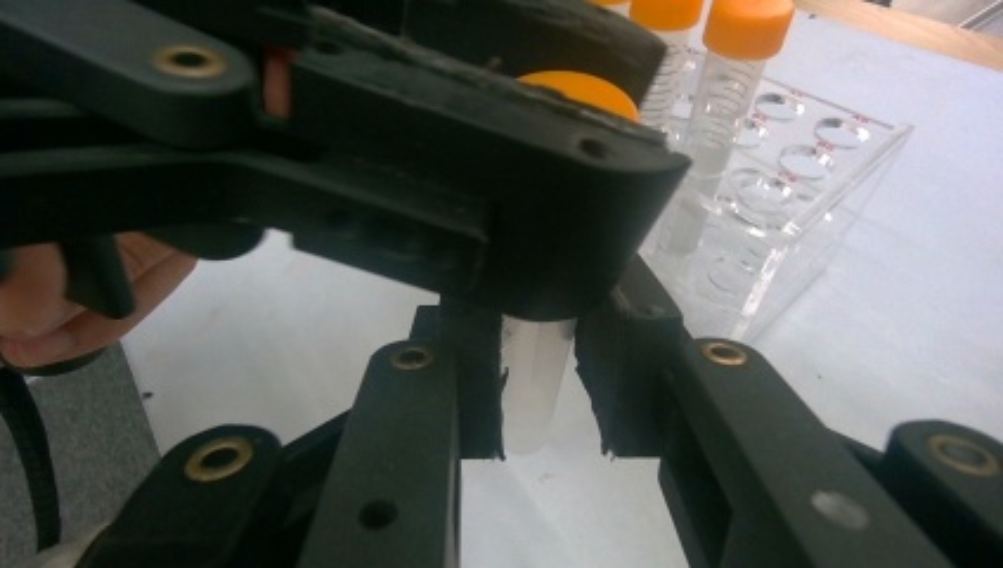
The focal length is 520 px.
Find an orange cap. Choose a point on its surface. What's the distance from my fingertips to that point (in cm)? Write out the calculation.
Where the fingertips would meet: pixel (541, 313), depth ≈ 11.2 cm
Orange cap: pixel (760, 36), depth ≈ 13.1 cm
Forward = object depth - fingertip depth = 13.1 - 11.2 = 1.9 cm
Right of the fingertips ≈ 5.8 cm
Down from the fingertips ≈ -7.0 cm
Total distance = sqrt(forward^2 + right^2 + down^2) = sqrt(1.9^2 + 5.8^2 + (-7.0)^2) = 9.3 cm
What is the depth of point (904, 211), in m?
0.251
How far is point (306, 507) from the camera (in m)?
0.065
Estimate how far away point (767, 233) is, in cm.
15.2
